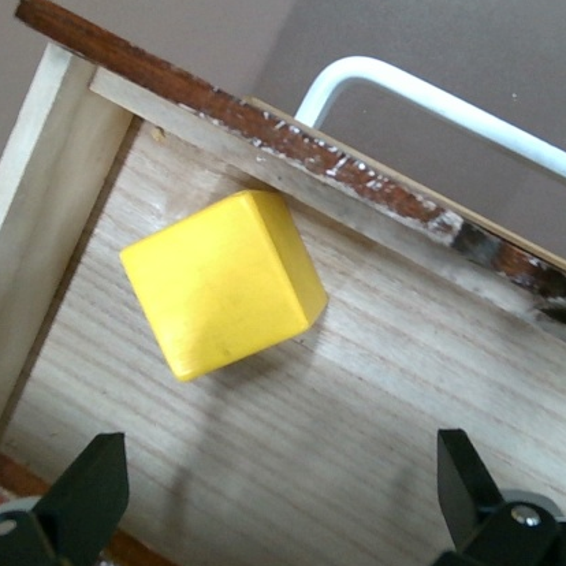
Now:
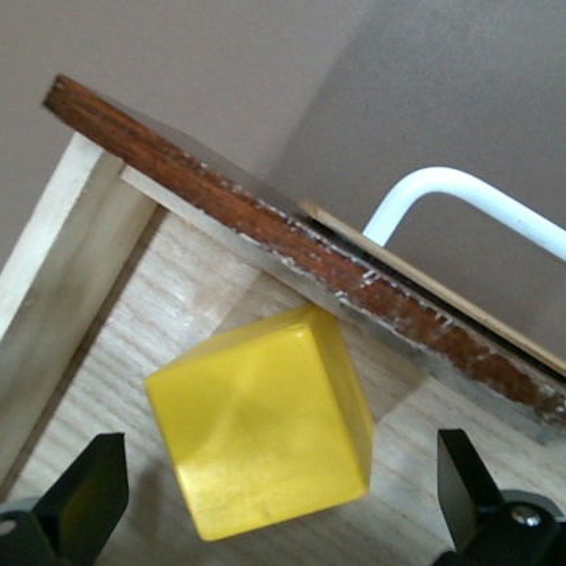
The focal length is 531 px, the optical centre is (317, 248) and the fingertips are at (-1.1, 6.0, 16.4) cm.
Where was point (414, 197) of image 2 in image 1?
[337, 83]
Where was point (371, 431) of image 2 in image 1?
[321, 299]
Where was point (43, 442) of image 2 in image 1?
[47, 344]
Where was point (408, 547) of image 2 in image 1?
[365, 405]
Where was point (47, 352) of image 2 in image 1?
[42, 253]
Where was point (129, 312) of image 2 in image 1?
[111, 222]
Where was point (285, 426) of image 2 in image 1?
[236, 276]
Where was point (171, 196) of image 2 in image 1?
[124, 83]
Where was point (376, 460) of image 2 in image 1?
[331, 329]
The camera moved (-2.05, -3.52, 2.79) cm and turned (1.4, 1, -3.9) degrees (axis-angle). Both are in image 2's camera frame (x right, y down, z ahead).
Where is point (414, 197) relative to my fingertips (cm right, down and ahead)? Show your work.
Same point in image 1: (337, 83)
Lens distortion: small
With the camera's turn undone = (337, 83) rotated by (-1.4, -1, 3.9) degrees = (338, 99)
Parallax in y = 99 - 197 = -98 px
Pixels from centre = 99 - 248 = -149 px
Depth = (focal length * move down - pixels from centre * move ahead) / parallax = (531 * (-3.52) - (-149) * 2.79) / (-98) = (-1869.12 - (-415.71)) / (-98) = -1453.41 / (-98) = 14.8 cm
Right of the camera = (x - centre x) * depth / focal length = (414 - 317) * 14.8 / 531 = 2.7 cm
Down from the camera = (y - centre y) * depth / focal length = (197 - 248) * 14.8 / 531 = -1.4 cm
Offset = (right, down, depth) - fingertips = (2.7, -1.4, 14.8) - (-1.1, 6.0, 16.4) = (3.8, -7.4, -1.6) cm
Between the fingers? no
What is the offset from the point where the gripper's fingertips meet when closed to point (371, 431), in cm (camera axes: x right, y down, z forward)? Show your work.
Same point in image 1: (321, 299)
Lens distortion: small
With the camera's turn undone = (321, 299) rotated by (-1.4, -1, 3.9) degrees = (308, 312)
Parallax in y = 312 - 431 = -119 px
Pixels from centre = 312 - 248 = 64 px
Depth = (focal length * move down - pixels from centre * move ahead) / parallax = (531 * (-3.52) - 64 * 2.79) / (-119) = (-1869.12 - 178.56) / (-119) = -2047.68 / (-119) = 17.2 cm
Right of the camera = (x - centre x) * depth / focal length = (371 - 317) * 17.2 / 531 = 1.7 cm
Down from the camera = (y - centre y) * depth / focal length = (431 - 248) * 17.2 / 531 = 5.9 cm
Offset = (right, down, depth) - fingertips = (1.7, 5.9, 17.2) - (-1.1, 6.0, 16.4) = (2.8, -0.1, 0.8) cm
Between the fingers? maybe
